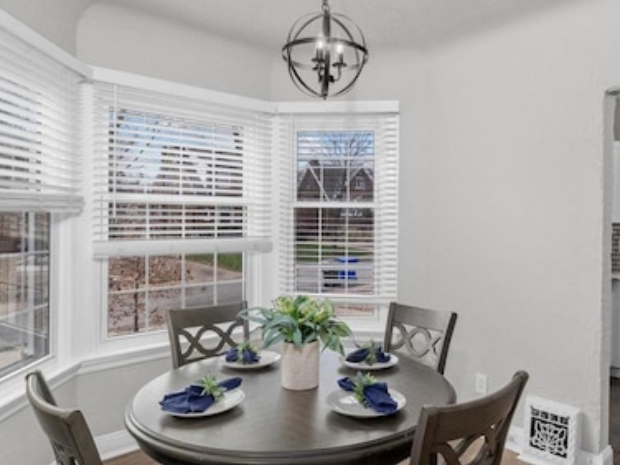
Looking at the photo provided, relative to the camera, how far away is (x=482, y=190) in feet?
10.9

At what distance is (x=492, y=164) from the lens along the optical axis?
3253mm

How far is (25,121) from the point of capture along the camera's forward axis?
2.60 metres

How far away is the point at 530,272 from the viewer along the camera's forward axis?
3.05 m

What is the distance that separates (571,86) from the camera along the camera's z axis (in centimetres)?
280

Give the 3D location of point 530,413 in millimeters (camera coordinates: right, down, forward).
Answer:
(1353, 1106, 2957)

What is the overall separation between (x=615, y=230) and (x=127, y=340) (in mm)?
4547

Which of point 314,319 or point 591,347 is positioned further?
point 591,347

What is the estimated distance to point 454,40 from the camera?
11.2ft

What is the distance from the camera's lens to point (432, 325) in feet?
8.58

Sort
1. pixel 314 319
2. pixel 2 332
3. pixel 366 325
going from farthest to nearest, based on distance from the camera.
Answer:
pixel 366 325
pixel 2 332
pixel 314 319

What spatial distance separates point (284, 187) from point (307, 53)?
3.39 feet

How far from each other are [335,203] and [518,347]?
1659 millimetres

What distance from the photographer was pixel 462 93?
3.42 meters

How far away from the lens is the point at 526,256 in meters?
3.07

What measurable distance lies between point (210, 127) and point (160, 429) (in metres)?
2.37

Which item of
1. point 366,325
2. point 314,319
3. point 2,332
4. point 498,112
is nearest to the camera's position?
point 314,319

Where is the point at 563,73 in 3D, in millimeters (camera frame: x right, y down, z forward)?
(1521, -955, 2842)

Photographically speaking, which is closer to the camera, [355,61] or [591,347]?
[591,347]

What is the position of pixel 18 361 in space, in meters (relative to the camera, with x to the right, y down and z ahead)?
(-1.44, 0.65, 2.78)

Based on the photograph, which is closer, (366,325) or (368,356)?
(368,356)

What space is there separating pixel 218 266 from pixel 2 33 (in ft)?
6.24

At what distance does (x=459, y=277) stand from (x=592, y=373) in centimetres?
106
